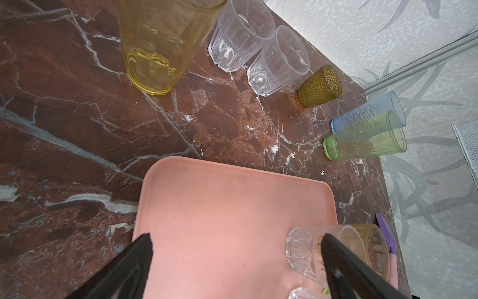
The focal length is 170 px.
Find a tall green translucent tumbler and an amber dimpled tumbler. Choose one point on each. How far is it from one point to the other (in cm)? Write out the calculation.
Tall green translucent tumbler: pixel (374, 137), depth ≈ 34.3 cm
Amber dimpled tumbler: pixel (321, 88), depth ≈ 35.8 cm
Difference in the image plane ≈ 14.1 cm
Depth difference = 35.8 - 34.3 = 1.5 cm
Straight-line distance = √(difference in the image plane² + depth difference²) = √(14.1² + 1.5²) = 14.2 cm
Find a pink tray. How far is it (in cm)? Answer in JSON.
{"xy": [219, 214], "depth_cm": 23.3}
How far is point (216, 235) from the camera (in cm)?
22.3
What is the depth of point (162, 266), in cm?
18.2
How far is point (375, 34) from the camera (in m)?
0.55
